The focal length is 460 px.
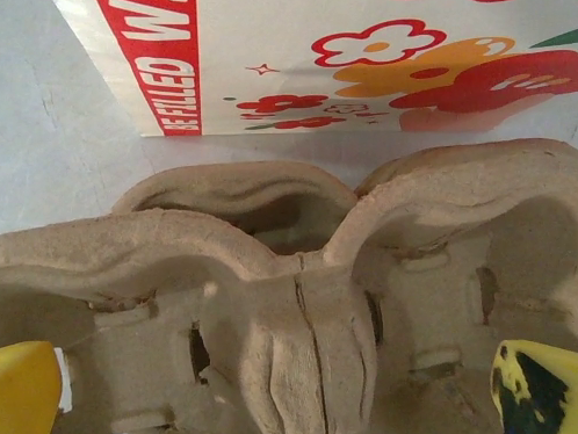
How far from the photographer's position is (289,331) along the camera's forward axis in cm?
12.4

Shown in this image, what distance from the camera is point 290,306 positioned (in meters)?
0.127

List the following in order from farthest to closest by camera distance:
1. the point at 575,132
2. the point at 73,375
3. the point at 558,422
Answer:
the point at 575,132, the point at 73,375, the point at 558,422

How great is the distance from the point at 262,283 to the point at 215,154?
0.140m

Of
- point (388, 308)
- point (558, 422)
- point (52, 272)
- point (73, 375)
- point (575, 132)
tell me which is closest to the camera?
point (558, 422)

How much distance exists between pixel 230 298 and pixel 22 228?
15.1 cm

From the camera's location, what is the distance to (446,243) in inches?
6.84

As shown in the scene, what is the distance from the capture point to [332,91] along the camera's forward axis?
164mm

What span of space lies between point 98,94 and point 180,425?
172 mm

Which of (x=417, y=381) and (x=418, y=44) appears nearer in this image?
(x=418, y=44)

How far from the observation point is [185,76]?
0.448 feet

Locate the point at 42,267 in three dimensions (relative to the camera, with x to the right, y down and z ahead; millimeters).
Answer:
(-60, 12, 109)

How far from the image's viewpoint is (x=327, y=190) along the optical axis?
17.1 centimetres

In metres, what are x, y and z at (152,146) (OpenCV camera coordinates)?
(-0.074, -0.038, 0.244)

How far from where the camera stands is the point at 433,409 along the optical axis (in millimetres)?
166

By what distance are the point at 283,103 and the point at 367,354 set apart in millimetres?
100

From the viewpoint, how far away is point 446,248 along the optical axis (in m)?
0.175

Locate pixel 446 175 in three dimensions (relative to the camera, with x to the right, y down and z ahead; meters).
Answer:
(0.043, -0.012, 0.128)

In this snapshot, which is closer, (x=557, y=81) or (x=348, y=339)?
(x=348, y=339)

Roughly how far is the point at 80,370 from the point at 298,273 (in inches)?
3.24

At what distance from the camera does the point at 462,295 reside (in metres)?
0.178

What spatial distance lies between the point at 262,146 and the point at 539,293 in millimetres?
153
